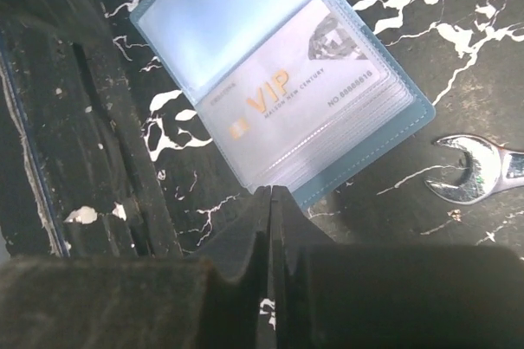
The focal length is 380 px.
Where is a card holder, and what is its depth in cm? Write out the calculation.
Location: (304, 97)
Edge pixels: (201, 120), (346, 2)
Apparent size = √((346 - 201)² + (120 - 2)²) = 187 px
Actual size ≈ 9.9 cm
Distance = focal length · actual size / apparent size = 380 · 9.9 / 187 = 20.1 cm
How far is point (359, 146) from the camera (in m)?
0.187
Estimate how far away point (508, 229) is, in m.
0.179
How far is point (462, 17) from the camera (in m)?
0.178
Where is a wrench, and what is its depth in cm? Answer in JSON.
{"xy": [503, 169], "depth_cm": 17.4}
